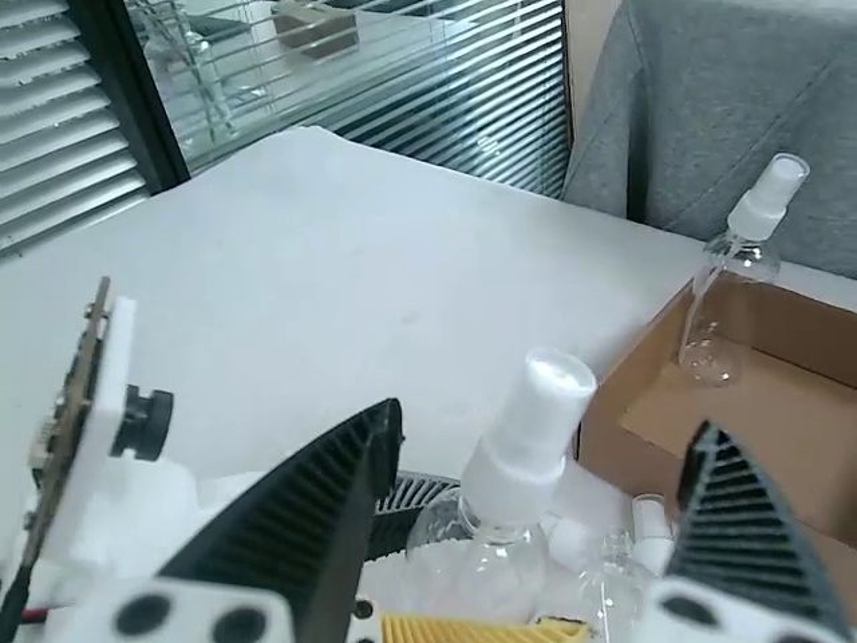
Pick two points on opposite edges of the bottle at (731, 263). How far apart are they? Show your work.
Physical span ≈ 4.5 cm
Endpoints: (705, 254), (774, 278)
Apparent span = sqrt((774 - 705)^2 + (278 - 254)^2) = 73 px
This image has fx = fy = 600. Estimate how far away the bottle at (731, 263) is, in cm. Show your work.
Distance from the camera = focal length * physical span / apparent span = 600 * 4.5 / 73 = 37.0 cm
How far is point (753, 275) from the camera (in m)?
0.38
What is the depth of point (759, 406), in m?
0.42
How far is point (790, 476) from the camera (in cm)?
37.6
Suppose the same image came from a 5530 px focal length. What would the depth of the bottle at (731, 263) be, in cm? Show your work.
Distance from the camera = focal length * physical span / apparent span = 5530 * 4.5 / 73 = 340.9 cm
